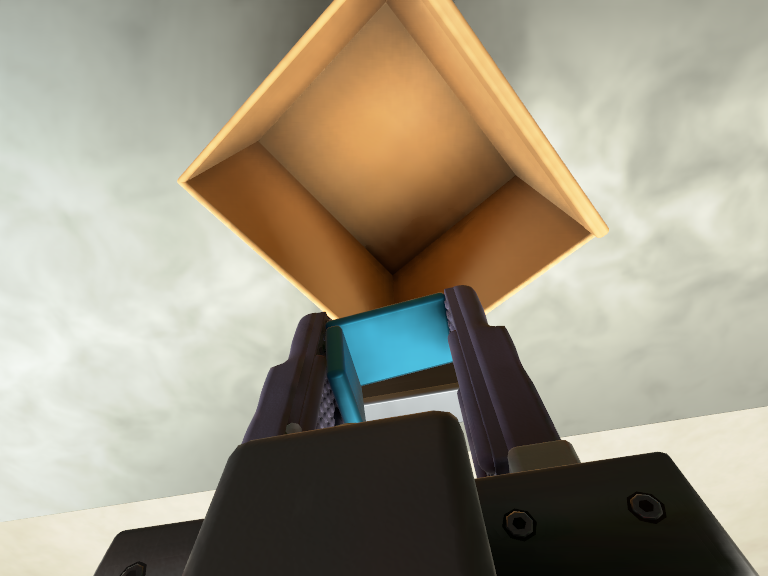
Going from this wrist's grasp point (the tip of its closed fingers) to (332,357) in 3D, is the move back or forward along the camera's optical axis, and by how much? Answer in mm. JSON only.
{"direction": "back", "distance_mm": 28}

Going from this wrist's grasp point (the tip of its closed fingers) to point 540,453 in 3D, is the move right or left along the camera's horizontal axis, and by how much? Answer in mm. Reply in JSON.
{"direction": "right", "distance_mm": 27}

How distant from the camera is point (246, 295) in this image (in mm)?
335

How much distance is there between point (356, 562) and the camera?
0.039m

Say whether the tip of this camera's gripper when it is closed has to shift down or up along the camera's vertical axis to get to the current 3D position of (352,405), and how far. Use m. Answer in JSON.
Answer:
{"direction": "down", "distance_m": 0.020}

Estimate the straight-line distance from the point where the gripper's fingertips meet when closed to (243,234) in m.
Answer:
0.081

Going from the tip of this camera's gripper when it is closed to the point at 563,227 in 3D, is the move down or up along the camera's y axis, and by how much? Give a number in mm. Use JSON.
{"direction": "up", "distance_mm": 46}

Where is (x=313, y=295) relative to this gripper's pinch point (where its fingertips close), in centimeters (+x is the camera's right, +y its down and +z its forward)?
(-3.6, -1.3, 4.1)

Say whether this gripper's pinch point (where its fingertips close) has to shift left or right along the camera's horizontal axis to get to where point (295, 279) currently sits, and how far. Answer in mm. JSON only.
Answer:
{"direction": "left", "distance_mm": 44}

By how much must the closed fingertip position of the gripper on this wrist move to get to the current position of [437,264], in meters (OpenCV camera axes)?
(0.033, -0.032, 0.121)

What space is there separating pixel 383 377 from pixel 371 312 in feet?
0.096

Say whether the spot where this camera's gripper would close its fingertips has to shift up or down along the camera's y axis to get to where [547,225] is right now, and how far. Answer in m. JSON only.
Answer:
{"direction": "up", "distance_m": 0.048}

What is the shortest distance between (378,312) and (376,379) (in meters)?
0.030

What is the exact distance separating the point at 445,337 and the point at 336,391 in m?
0.049

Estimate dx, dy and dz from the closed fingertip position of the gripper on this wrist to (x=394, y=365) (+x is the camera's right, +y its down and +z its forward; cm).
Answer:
(0.1, 1.3, 0.1)

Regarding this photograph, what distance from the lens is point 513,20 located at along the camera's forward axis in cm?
24.9

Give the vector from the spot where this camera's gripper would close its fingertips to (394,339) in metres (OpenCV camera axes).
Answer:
(0.001, 0.003, -0.005)

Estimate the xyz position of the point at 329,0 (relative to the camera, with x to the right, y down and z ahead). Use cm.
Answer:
(-3.2, -16.8, 24.4)

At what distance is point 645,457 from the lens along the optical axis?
2.59 inches

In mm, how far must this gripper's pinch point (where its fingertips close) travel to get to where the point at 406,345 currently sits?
8
